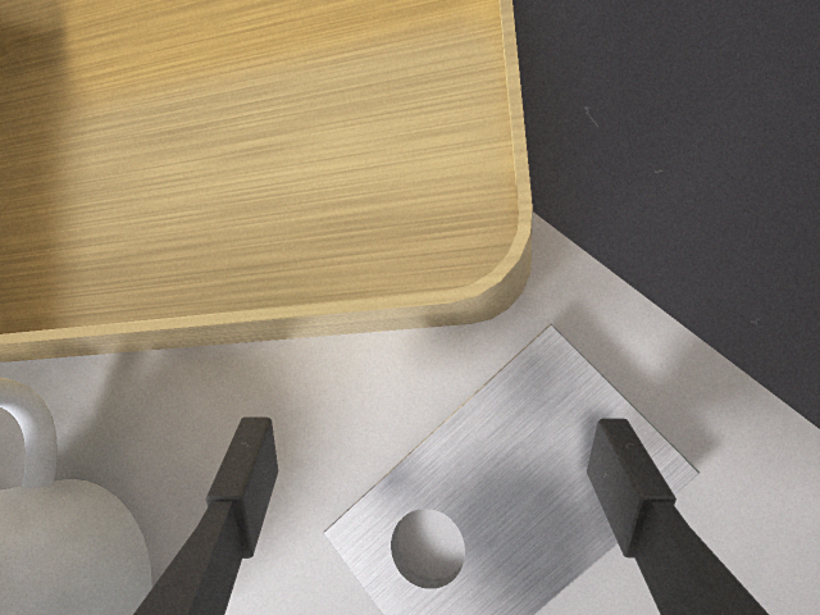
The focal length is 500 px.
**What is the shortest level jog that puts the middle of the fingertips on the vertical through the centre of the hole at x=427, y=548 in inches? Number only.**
1.4

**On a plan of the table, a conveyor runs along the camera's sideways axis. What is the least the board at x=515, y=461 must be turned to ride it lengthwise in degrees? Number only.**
42

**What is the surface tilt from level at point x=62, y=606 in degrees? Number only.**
89

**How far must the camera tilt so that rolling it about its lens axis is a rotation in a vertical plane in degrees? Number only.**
74

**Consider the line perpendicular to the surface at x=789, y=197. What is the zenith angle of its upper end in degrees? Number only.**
0

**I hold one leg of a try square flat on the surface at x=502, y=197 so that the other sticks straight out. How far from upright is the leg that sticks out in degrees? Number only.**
0

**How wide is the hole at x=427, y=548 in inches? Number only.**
1.0

